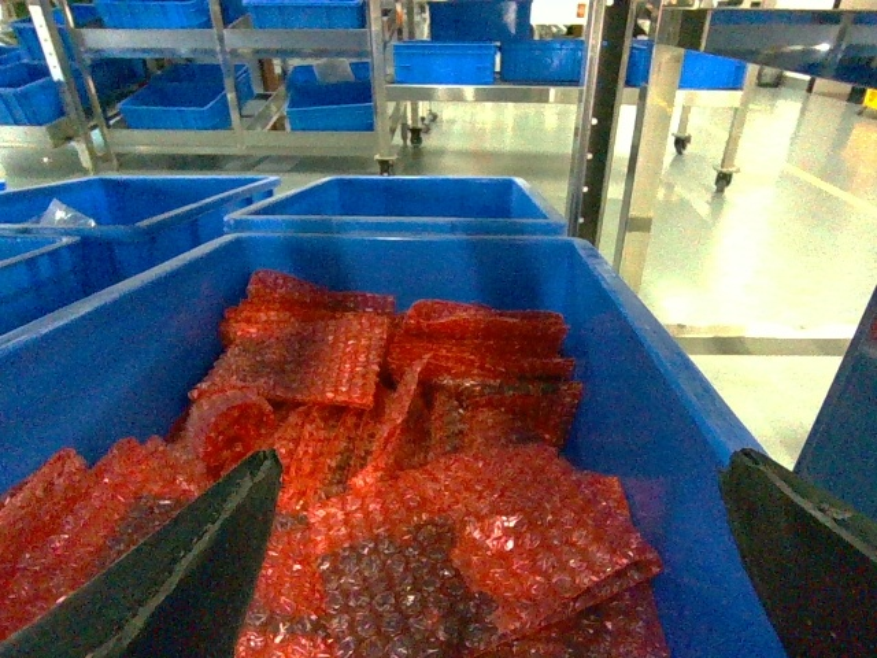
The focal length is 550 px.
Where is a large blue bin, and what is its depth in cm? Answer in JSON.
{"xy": [346, 204], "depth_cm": 98.1}
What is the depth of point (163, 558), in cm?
6.9
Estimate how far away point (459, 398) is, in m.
0.431
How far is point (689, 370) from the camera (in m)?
0.257
